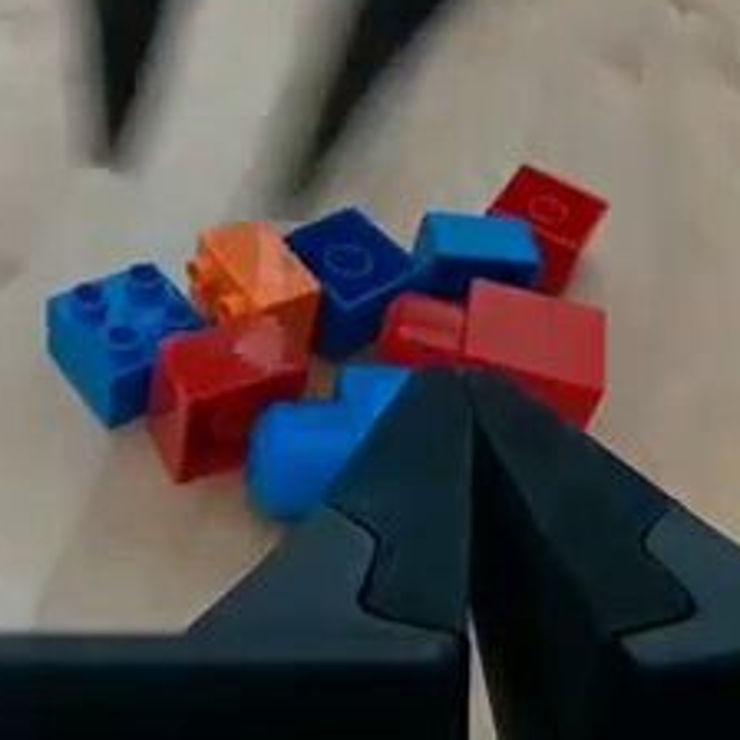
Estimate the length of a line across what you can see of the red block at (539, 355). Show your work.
Physical size ≈ 3.7 cm
Endpoints: (465, 337), (603, 371)
Size in pixels = √((603 − 465)² + (371 − 337)²) = 142 px
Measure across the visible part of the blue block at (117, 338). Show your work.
Physical size ≈ 3.5 cm
Endpoints: (67, 379), (178, 290)
Size in pixels = √((178 − 67)² + (379 − 290)²) = 142 px
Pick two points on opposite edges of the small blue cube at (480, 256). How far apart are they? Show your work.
Physical size ≈ 3.4 cm
Endpoints: (414, 256), (536, 256)
Size in pixels = 536 − 414 = 122 px
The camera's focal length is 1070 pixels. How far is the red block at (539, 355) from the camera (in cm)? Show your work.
Depth = focal length × physical size / size in pixels = 1070 × 3.7 / 142 = 27.9 cm
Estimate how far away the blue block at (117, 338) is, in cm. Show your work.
Depth = focal length × physical size / size in pixels = 1070 × 3.5 / 142 = 26.4 cm
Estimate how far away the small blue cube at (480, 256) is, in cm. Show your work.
Depth = focal length × physical size / size in pixels = 1070 × 3.4 / 122 = 29.8 cm
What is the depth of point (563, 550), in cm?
6.7
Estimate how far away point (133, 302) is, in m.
0.27
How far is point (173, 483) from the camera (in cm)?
25.8
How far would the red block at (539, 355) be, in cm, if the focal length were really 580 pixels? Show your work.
Depth = focal length × physical size / size in pixels = 580 × 3.7 / 142 = 15.1 cm
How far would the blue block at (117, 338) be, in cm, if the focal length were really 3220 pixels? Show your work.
Depth = focal length × physical size / size in pixels = 3220 × 3.5 / 142 = 79.4 cm
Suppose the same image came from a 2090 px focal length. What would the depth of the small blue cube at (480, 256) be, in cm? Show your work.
Depth = focal length × physical size / size in pixels = 2090 × 3.4 / 122 = 58.2 cm
